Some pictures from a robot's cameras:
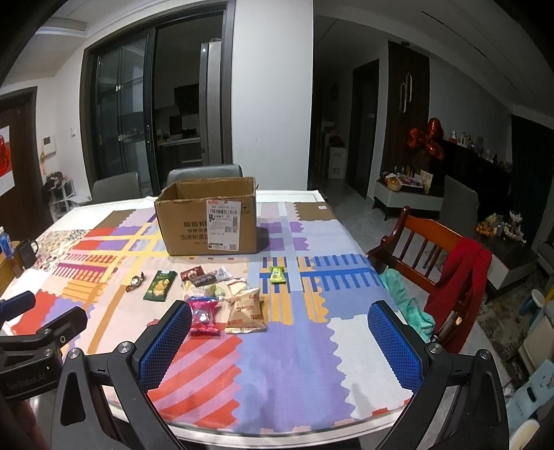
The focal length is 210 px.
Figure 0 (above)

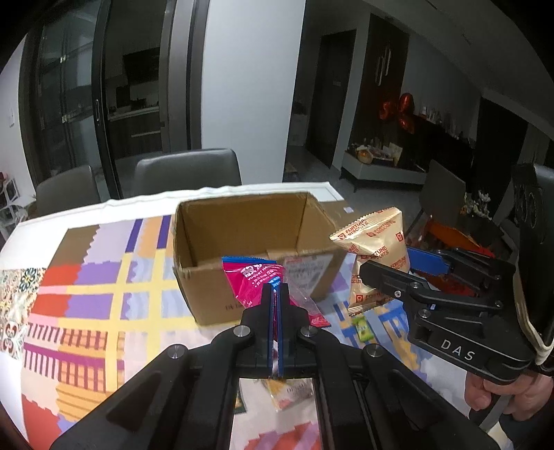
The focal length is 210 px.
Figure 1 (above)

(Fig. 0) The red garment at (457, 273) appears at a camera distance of 45.2 centimeters.
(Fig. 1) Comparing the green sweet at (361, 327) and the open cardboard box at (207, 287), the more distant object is the green sweet.
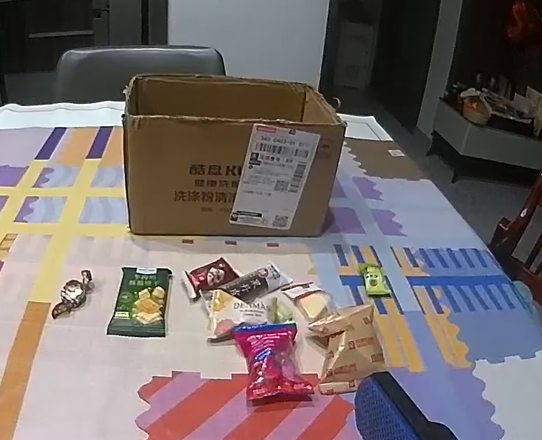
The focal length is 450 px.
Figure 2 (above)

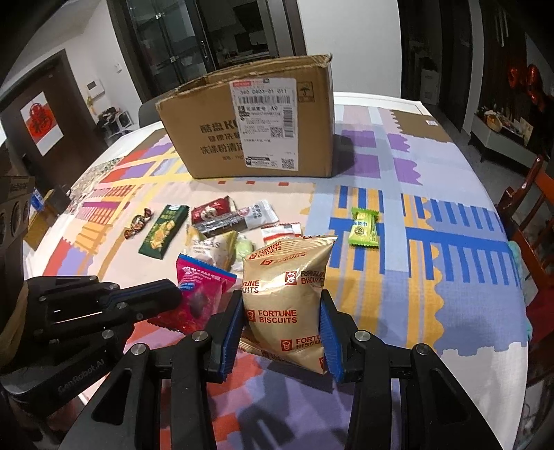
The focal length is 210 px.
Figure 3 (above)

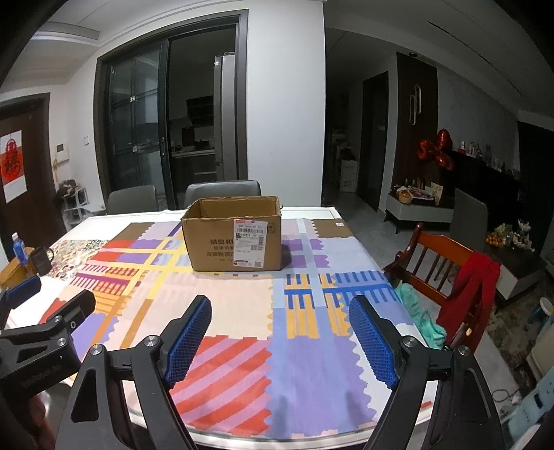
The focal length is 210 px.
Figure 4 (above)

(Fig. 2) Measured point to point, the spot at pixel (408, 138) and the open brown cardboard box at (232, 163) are 280.3 centimeters apart.
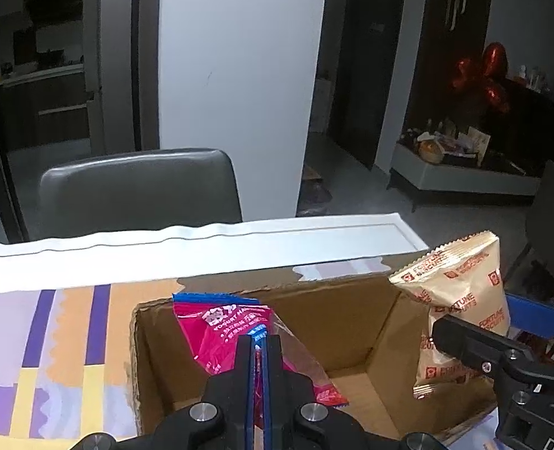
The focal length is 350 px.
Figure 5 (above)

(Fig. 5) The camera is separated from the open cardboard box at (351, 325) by 30.8 centimeters.
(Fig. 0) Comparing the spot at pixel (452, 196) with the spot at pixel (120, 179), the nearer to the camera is the spot at pixel (120, 179).
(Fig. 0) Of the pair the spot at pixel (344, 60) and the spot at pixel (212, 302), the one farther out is the spot at pixel (344, 60).
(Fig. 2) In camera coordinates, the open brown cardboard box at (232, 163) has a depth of 47.1 centimeters.
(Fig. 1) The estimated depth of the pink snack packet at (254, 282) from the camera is 14.2 centimeters.
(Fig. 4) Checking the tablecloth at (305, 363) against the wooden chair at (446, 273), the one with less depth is the tablecloth.
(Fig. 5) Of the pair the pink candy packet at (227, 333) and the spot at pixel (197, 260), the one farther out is the spot at pixel (197, 260).
